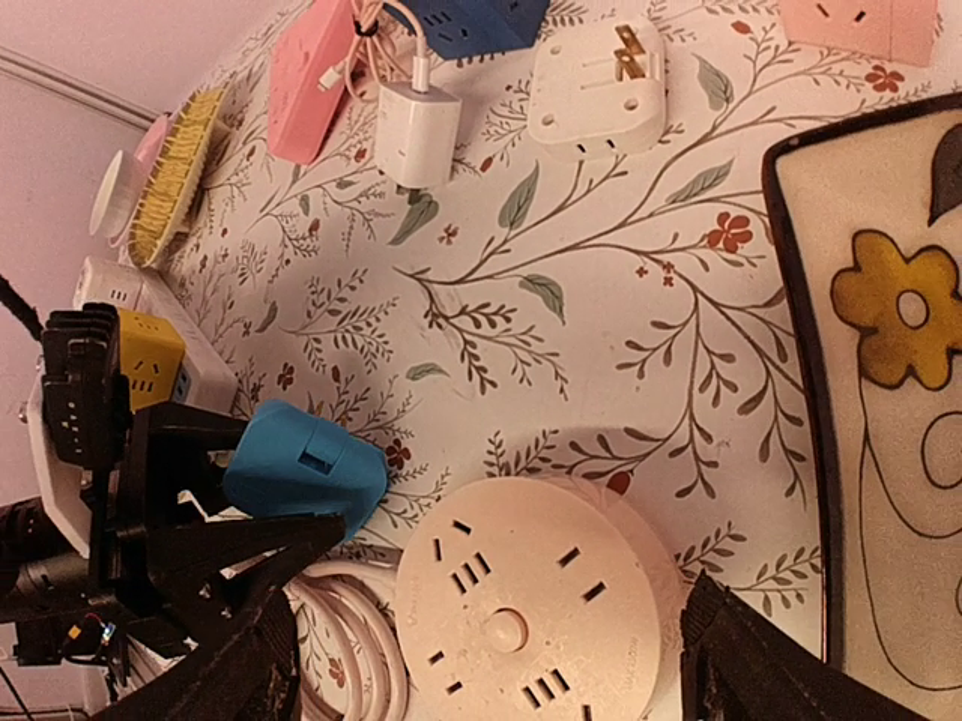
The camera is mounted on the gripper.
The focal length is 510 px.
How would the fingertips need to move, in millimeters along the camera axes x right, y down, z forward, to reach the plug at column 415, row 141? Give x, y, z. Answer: (-31, -147, 117)
